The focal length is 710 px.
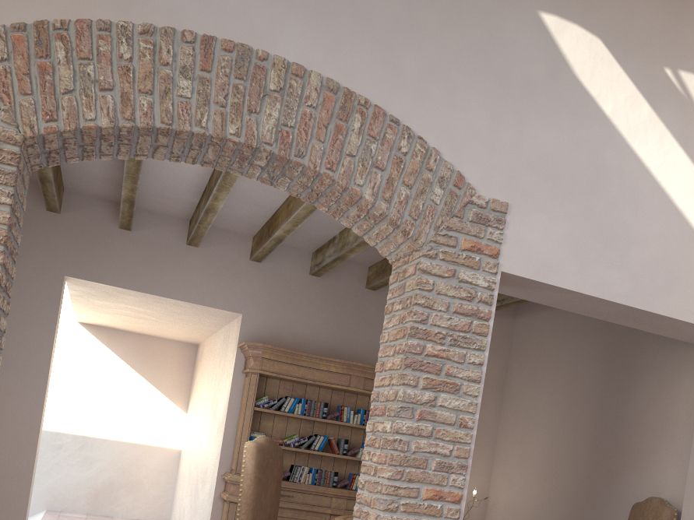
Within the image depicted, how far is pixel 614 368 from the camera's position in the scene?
544 centimetres

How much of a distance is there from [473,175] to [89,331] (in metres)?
6.13

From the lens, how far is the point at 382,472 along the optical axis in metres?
3.32

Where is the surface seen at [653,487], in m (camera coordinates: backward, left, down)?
(-4.65, -2.14, 1.54)

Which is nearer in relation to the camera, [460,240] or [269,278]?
[460,240]

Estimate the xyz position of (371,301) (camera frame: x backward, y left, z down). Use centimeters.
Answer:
(-656, -22, 37)

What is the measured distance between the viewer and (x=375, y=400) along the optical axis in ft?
12.0

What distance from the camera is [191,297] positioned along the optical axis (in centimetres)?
603

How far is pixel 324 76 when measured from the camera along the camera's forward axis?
3.55 metres

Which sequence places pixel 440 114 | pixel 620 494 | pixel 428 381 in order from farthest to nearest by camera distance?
pixel 620 494 > pixel 440 114 > pixel 428 381

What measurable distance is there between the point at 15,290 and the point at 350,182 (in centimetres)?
338

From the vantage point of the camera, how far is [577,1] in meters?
4.11

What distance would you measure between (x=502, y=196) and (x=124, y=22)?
1.87 meters

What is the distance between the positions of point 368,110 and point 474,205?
26.8 inches

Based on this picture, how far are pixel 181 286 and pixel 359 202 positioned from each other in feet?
9.49

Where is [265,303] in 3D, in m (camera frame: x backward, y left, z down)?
(-6.23, 0.71, 0.38)

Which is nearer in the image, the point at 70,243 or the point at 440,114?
the point at 440,114

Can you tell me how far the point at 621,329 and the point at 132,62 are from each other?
3.98 metres

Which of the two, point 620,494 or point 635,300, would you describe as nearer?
point 635,300

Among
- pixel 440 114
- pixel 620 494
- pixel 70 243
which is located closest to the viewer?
pixel 440 114

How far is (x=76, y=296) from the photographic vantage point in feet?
21.7

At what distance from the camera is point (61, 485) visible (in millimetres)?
7978

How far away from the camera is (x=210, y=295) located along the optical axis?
6.09 metres
